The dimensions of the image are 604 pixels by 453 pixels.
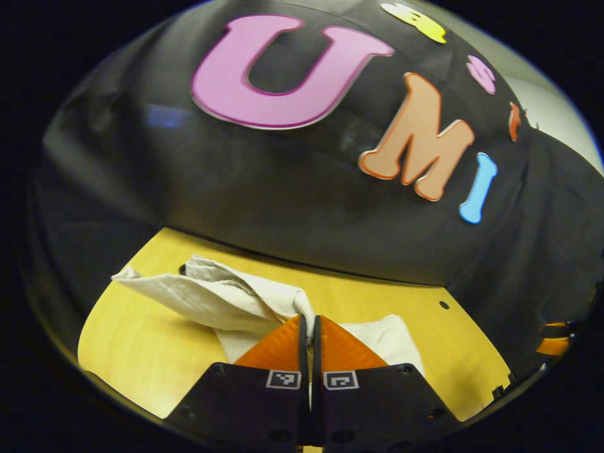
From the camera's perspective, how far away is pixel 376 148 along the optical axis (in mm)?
343

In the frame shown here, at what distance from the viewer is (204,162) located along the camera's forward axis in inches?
12.90

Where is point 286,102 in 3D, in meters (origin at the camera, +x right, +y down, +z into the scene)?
(-0.029, -0.235, 0.276)

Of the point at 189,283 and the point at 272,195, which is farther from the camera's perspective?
the point at 272,195

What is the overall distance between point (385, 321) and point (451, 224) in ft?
1.213

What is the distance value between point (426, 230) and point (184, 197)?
606mm

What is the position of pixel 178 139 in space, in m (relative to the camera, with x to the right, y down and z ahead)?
(-0.232, -0.184, 0.290)

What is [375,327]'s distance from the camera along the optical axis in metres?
0.367

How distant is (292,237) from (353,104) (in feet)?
1.108

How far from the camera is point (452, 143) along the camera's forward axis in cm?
34.0

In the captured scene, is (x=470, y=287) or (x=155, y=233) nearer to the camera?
(x=155, y=233)

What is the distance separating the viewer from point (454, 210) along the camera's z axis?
448 mm

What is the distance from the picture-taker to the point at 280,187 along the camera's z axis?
376mm

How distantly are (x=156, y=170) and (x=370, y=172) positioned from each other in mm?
438

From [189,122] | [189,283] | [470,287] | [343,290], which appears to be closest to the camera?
[189,283]

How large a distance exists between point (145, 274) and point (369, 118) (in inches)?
21.15

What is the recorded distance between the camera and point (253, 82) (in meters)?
0.249

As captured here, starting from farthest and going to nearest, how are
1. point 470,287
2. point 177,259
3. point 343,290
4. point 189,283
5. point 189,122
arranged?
point 470,287 > point 343,290 > point 177,259 > point 189,122 > point 189,283

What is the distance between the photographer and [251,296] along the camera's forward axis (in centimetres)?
15.3

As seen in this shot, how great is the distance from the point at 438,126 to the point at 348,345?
1.578 feet

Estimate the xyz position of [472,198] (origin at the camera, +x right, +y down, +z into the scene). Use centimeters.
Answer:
(49.8, -9.8, 42.9)

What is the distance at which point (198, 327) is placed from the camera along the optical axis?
243 millimetres

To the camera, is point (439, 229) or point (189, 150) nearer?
point (189, 150)
